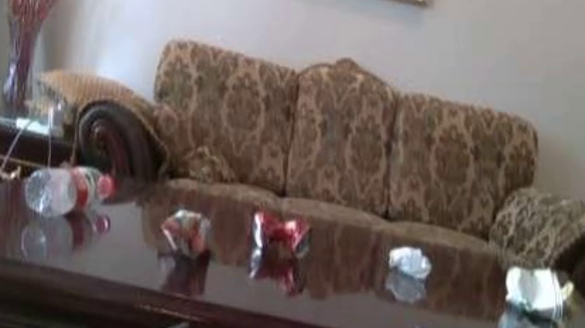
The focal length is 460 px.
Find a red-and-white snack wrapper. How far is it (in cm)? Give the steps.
Location: (188, 228)
Opposite edges: (161, 229), (208, 236)
Span in pixels = √((208 − 161)² + (236 − 229)²) = 48 px
Physical span ≈ 7.4 cm
Depth = focal length × physical span / span in pixels = 460 × 7.4 / 48 = 70.9 cm
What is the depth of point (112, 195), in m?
1.03
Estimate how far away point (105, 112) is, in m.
1.81
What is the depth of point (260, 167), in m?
2.34
